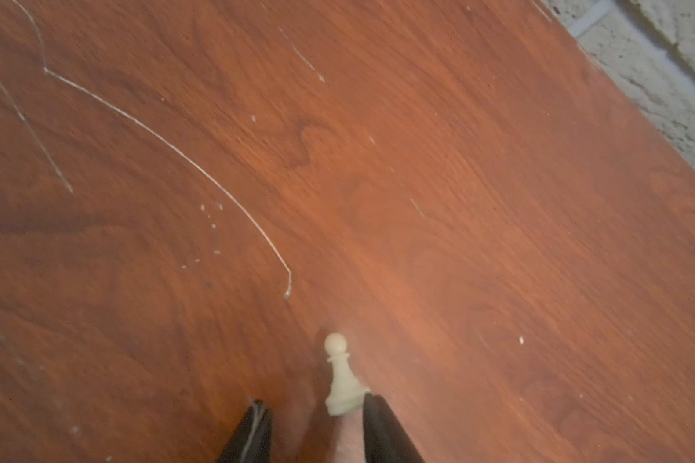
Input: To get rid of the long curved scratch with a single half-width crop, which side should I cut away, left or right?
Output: left
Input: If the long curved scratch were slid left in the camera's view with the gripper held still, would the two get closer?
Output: no
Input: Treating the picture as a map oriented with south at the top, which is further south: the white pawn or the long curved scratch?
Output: the long curved scratch
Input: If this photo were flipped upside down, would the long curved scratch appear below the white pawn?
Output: yes
